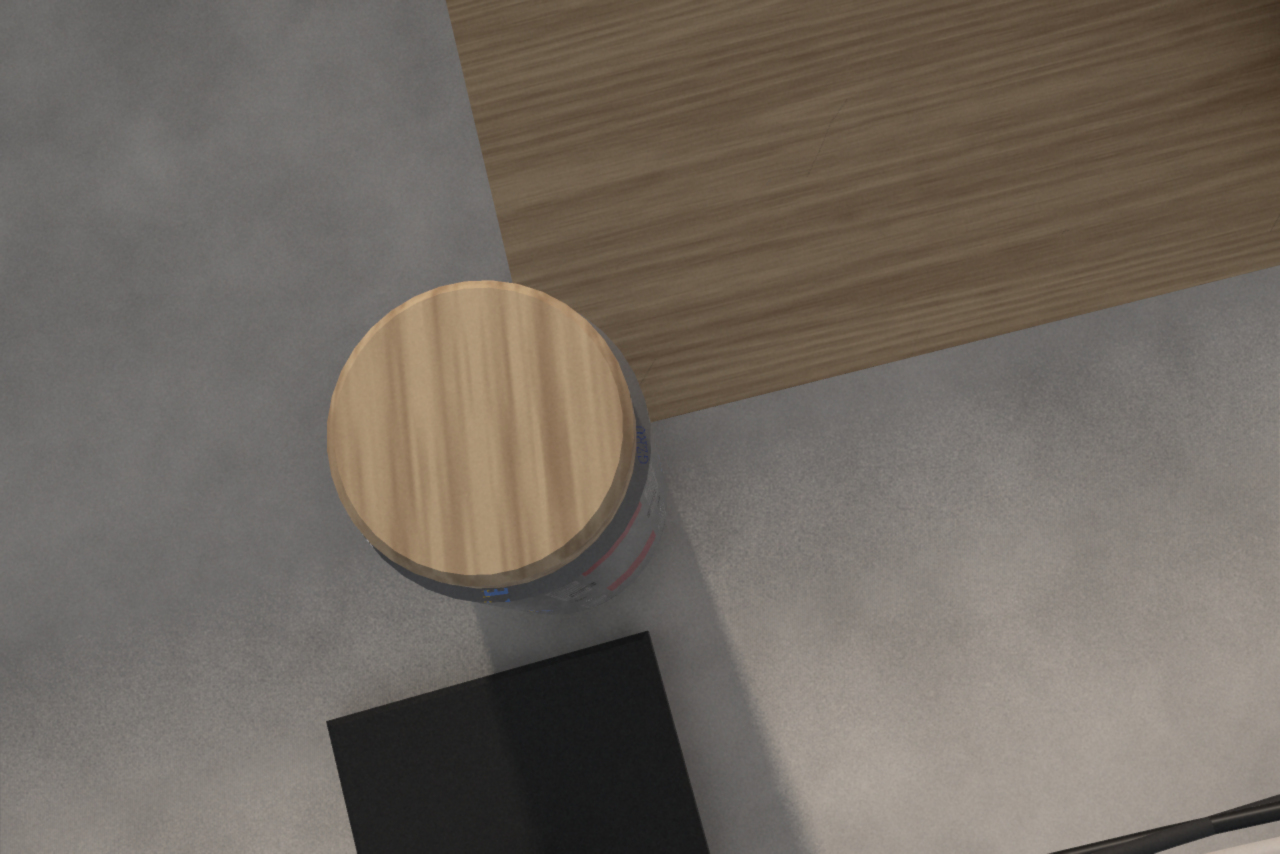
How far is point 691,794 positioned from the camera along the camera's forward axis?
0.381 meters

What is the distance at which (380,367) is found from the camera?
0.269 meters

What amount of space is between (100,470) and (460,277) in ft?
0.403

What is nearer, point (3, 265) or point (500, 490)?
point (500, 490)

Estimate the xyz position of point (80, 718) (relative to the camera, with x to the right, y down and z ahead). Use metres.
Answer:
(-0.164, 0.085, 0.405)

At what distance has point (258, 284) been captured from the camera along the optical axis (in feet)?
1.389

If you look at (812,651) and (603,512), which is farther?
(812,651)

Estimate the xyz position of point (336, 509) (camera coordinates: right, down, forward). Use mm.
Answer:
(-90, 25, 411)

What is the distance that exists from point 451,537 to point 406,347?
0.126ft

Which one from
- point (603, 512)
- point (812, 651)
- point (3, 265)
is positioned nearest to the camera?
point (603, 512)

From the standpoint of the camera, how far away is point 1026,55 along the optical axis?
42.3 centimetres

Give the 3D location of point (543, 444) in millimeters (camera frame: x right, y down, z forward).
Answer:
(-19, 3, 265)

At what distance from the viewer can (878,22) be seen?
1.399ft

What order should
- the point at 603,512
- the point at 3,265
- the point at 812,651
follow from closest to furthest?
the point at 603,512, the point at 812,651, the point at 3,265

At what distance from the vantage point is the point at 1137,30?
1.385ft

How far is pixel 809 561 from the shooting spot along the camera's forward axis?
403 mm

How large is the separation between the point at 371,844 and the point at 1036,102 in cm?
29.2

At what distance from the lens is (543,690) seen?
38.6cm

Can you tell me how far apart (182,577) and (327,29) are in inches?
6.91

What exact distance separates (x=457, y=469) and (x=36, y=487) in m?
0.211

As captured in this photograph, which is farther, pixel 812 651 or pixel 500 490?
pixel 812 651

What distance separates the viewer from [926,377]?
0.409 metres

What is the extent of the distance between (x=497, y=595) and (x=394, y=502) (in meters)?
0.031
